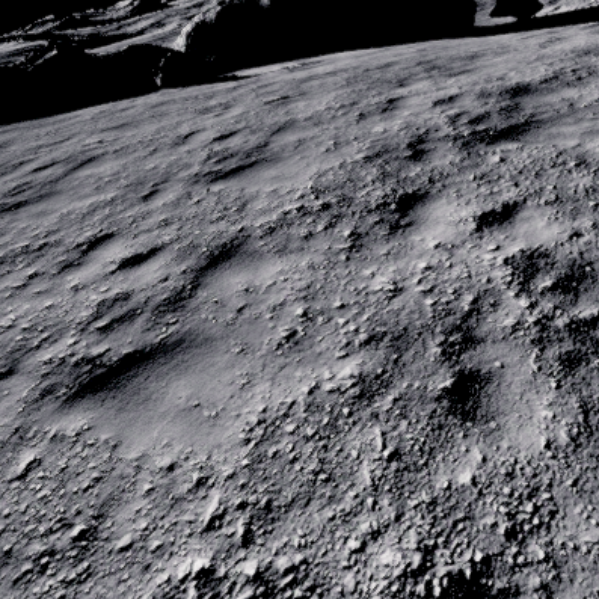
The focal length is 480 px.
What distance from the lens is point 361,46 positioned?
57.7ft

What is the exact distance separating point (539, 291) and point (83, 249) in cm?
545

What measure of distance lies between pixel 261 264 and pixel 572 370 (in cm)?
297

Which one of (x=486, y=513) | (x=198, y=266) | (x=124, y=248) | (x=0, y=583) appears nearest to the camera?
(x=486, y=513)

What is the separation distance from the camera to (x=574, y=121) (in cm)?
632

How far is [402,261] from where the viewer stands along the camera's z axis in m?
4.63

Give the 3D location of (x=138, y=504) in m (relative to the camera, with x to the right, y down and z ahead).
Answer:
(-1.03, 1.27, 3.26)

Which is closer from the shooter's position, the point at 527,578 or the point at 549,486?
the point at 527,578

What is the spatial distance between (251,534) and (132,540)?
2.44 feet

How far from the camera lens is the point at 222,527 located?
3.02 meters

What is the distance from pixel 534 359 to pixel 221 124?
8.23 meters

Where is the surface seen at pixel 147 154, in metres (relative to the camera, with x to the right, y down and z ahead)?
(-2.99, -2.86, 9.10)

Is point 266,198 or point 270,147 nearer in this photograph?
point 266,198

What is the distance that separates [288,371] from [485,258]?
2060mm

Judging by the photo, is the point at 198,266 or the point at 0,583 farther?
the point at 198,266

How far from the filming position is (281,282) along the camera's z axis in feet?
15.7

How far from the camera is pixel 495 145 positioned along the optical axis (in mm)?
6252

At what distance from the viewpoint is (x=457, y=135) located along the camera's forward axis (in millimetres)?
6767

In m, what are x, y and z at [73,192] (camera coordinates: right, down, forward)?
(-4.01, -1.92, 8.29)

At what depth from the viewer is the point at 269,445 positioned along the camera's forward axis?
337 centimetres

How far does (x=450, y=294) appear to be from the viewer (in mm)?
4100

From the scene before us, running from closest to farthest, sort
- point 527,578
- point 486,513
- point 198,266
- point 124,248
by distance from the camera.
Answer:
1. point 527,578
2. point 486,513
3. point 198,266
4. point 124,248

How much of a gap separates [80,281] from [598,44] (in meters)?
11.0
